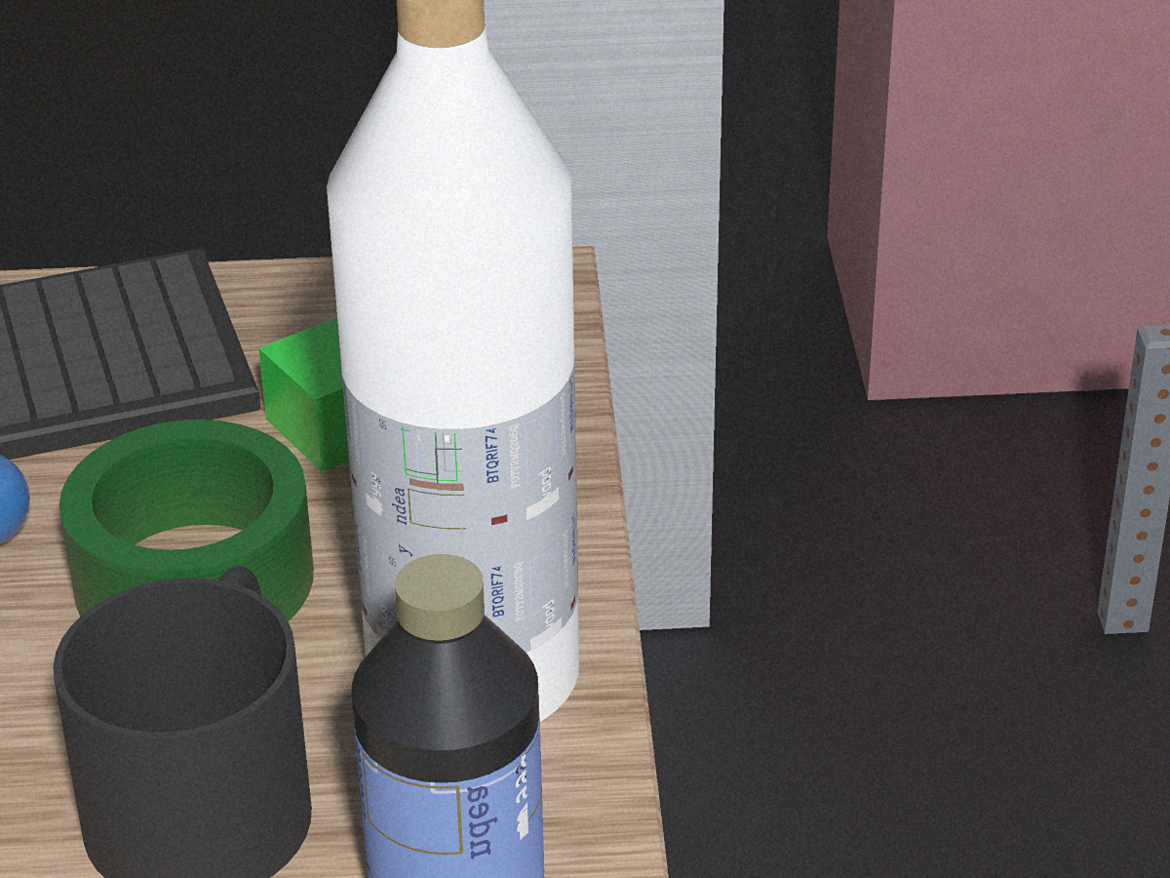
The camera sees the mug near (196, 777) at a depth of 932 millimetres.
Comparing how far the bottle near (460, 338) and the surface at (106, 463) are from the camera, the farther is the surface at (106, 463).
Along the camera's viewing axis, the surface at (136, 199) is 3066 millimetres out.
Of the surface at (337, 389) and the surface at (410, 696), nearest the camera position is the surface at (410, 696).
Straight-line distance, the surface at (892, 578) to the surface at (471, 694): 1649 millimetres.
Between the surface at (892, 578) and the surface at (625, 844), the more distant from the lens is the surface at (892, 578).
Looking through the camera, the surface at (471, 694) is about 880 millimetres away.
